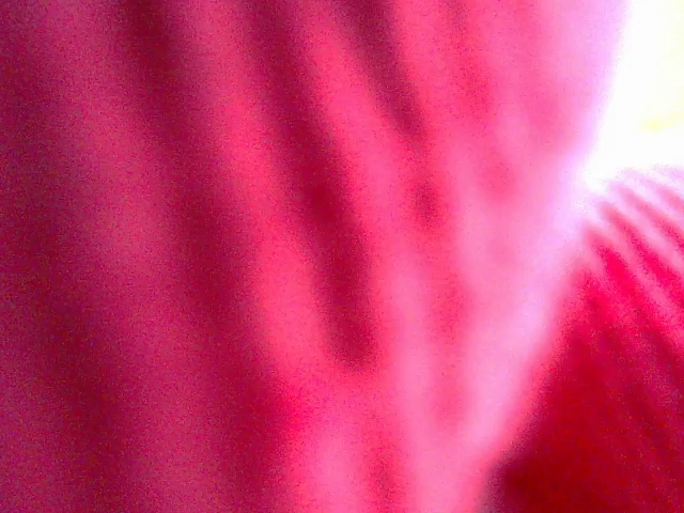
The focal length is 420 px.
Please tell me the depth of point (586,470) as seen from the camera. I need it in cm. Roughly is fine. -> 3 centimeters.
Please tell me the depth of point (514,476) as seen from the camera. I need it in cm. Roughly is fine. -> 3 centimeters.
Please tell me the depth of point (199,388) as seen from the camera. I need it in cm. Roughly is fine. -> 2 centimeters.
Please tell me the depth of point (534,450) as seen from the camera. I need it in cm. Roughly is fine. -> 3 centimeters.
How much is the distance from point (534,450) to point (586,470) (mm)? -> 4 millimeters.
